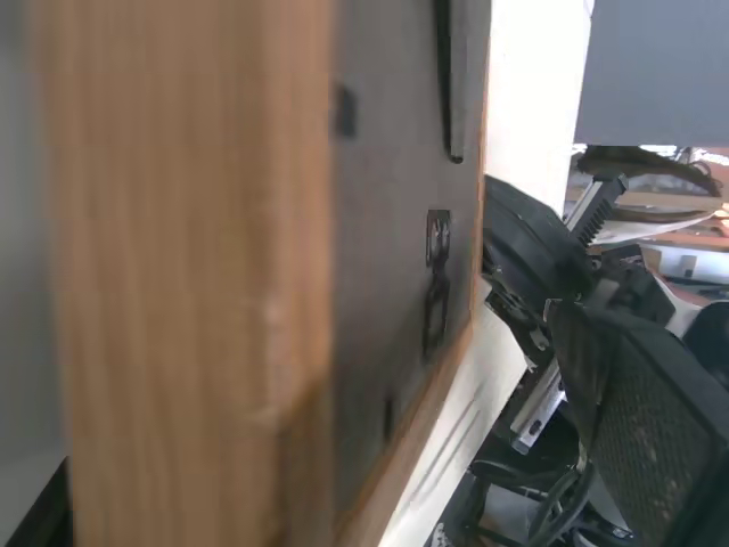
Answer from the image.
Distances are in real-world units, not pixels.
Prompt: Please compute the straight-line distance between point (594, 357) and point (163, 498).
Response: 7.0 cm

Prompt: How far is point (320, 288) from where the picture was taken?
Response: 6.2 cm.

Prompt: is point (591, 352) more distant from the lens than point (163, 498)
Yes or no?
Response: yes

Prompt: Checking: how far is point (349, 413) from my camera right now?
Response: I'd estimate 7.1 cm.

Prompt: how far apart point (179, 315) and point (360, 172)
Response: My estimate is 3.6 cm.

